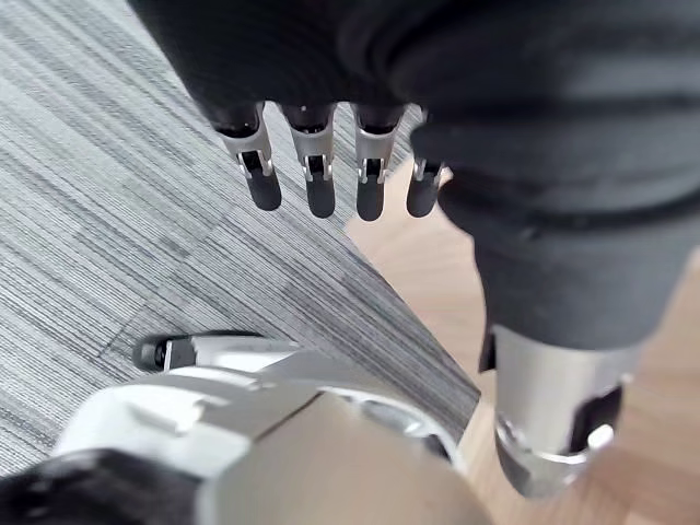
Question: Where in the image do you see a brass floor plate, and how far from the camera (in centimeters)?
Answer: The camera can't see the brass floor plate from here.

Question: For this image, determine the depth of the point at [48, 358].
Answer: Estimated at 45.5 centimetres.

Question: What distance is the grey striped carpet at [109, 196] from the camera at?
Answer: 50.7 centimetres from the camera.

